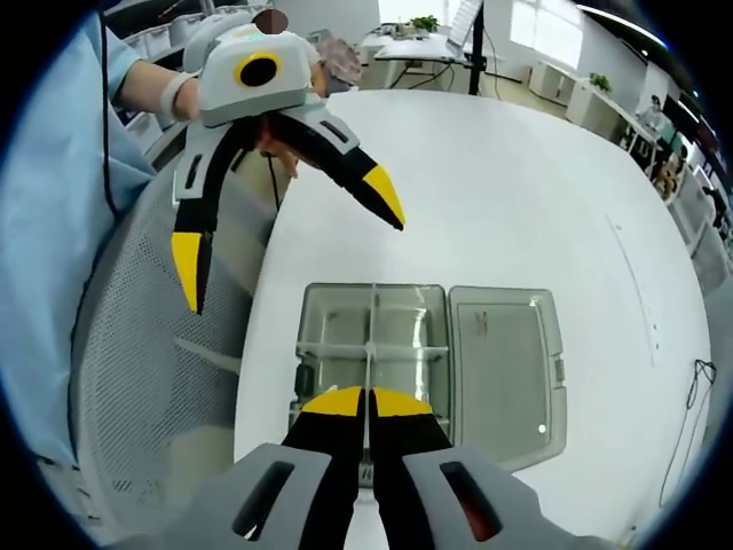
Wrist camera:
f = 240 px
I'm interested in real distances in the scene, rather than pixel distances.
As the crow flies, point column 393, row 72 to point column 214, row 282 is 2120 millimeters.
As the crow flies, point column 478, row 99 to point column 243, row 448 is 854 millimeters.
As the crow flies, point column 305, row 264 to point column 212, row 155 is 163 millimeters.
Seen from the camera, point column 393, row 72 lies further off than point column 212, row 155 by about 1323 millimeters.
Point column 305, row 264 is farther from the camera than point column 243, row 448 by 92 millimeters.
